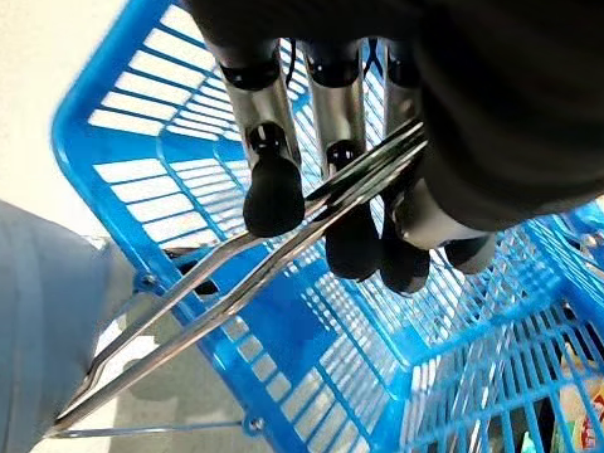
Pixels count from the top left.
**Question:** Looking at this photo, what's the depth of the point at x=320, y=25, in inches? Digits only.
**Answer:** 2.8

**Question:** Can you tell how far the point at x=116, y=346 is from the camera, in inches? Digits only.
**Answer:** 6.9

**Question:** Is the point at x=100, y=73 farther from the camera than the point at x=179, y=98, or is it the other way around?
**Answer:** point at x=179, y=98

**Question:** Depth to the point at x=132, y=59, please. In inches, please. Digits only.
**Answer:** 9.6

